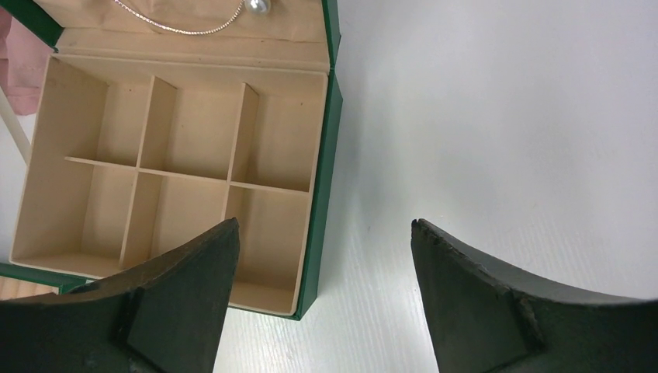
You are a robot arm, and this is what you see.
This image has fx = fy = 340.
The fingertips would draw level with the pink cloth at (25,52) after a forward move of 17.2 cm.
The off-center distance of the pink cloth from the gripper centerline is 24.1 cm to the left.
